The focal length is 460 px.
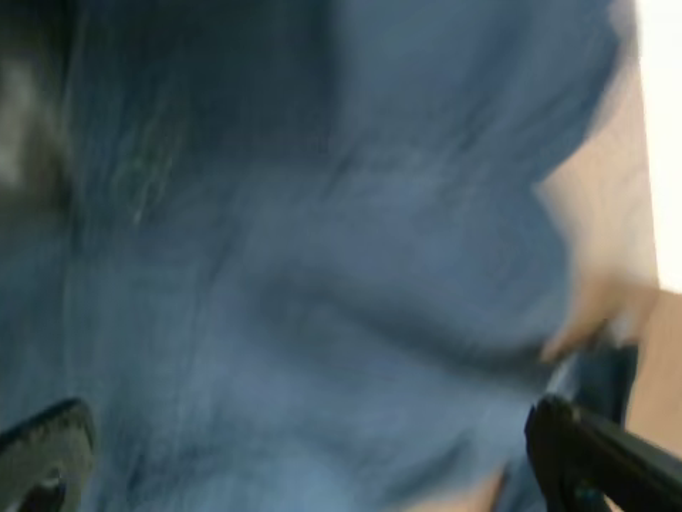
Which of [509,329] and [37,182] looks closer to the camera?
[37,182]

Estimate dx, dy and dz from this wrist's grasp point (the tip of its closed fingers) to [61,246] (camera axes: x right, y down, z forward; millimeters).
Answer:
(-74, -37, 33)

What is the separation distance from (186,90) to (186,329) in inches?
3.33

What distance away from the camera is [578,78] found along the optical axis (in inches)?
13.01

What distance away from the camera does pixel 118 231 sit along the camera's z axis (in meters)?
0.14

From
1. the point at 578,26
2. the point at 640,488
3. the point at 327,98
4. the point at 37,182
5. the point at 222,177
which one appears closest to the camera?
the point at 640,488

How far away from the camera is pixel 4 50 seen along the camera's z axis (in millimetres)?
104

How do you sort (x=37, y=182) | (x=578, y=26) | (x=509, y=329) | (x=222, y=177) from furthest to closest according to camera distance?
(x=509, y=329), (x=578, y=26), (x=222, y=177), (x=37, y=182)

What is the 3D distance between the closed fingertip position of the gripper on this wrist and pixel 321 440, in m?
0.18

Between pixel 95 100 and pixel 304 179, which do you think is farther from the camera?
pixel 304 179

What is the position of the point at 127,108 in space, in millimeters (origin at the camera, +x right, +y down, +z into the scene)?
(-62, -42, 128)

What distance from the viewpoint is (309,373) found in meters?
0.23

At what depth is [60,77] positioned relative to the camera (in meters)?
0.11

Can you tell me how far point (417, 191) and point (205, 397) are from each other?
0.470 ft

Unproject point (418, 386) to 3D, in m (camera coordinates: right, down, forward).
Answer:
(0.052, 0.089, 0.319)

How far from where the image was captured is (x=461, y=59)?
23.2 centimetres

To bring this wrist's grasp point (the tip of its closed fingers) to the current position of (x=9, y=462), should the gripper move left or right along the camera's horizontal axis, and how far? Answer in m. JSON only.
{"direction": "left", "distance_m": 0.044}

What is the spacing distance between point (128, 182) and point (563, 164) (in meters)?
0.33

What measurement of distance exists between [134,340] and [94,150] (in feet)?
0.22

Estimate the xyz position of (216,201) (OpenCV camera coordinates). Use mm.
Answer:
(-44, -19, 160)

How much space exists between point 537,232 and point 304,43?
27.3 centimetres

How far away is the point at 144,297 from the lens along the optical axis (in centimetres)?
15.2

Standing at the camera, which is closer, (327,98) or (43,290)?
(43,290)

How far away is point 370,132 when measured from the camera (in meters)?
0.20

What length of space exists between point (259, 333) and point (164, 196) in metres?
0.08

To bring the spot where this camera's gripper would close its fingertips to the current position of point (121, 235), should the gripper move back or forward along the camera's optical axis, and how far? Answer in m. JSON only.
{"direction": "forward", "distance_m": 0.045}

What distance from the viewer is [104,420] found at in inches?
6.17
